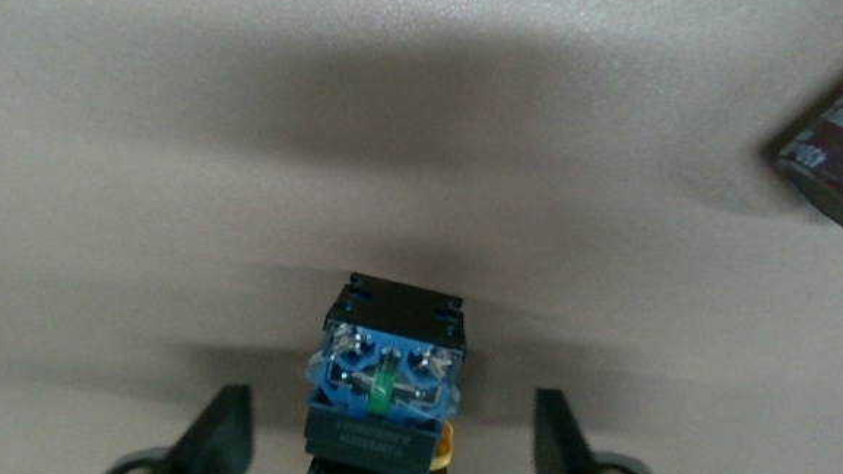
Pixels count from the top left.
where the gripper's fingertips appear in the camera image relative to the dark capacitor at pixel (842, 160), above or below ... Below
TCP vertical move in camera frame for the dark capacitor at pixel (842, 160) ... Up
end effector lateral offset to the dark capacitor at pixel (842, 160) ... Right 10 centimetres
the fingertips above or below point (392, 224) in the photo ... Below
